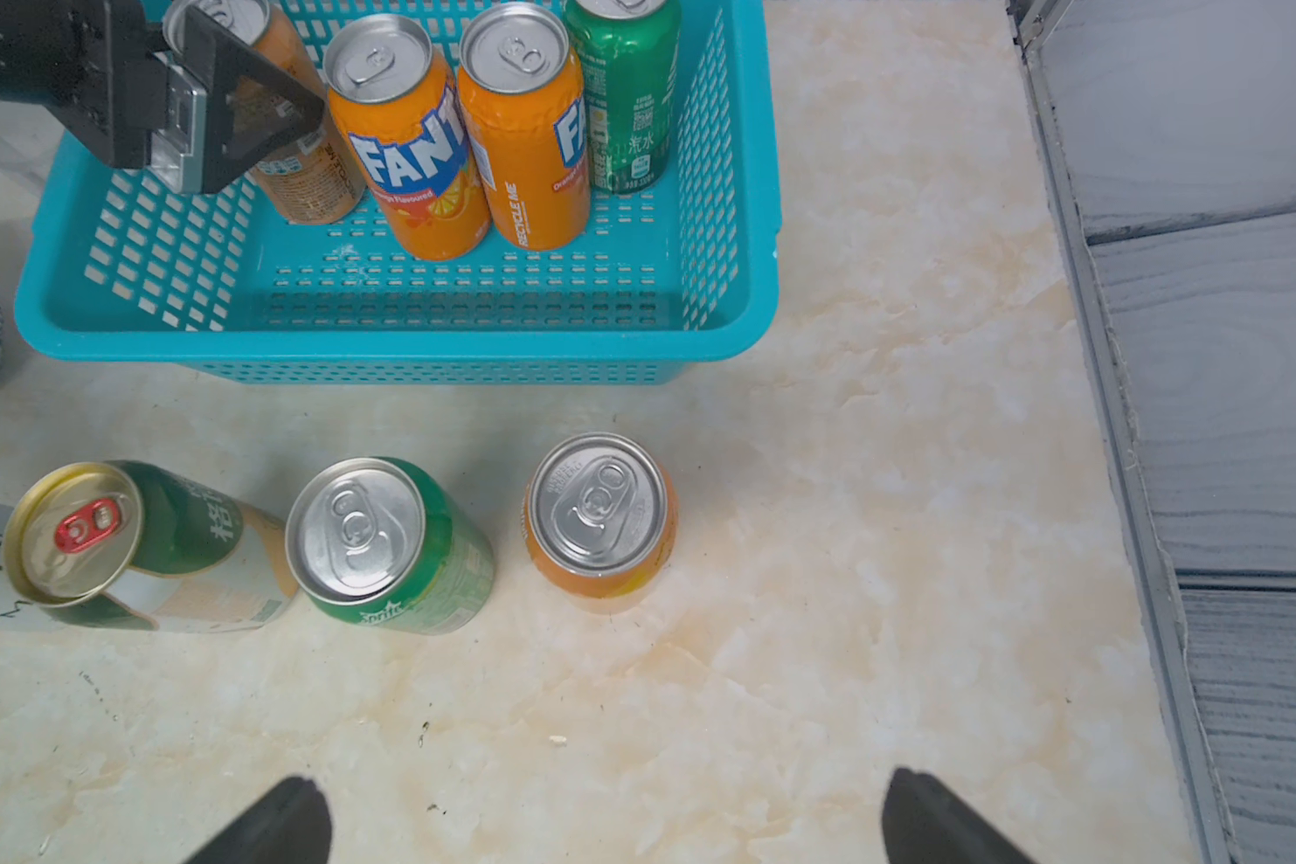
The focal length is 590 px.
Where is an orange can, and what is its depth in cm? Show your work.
Pixel: (384, 65)
Opposite edges: (360, 161), (459, 112)
Span in the image = sqrt((459 - 360)^2 + (161 - 112)^2) = 110 px
True span ≈ 5.6 cm
Depth = focal length * true span / span in the image = 590 * 5.6 / 110 = 30.0 cm
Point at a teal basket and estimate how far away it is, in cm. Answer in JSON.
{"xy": [162, 277], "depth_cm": 32.5}
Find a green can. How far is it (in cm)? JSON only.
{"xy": [389, 557], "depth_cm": 22.2}
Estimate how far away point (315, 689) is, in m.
0.315
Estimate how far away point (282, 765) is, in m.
0.304
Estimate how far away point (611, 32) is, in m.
0.298
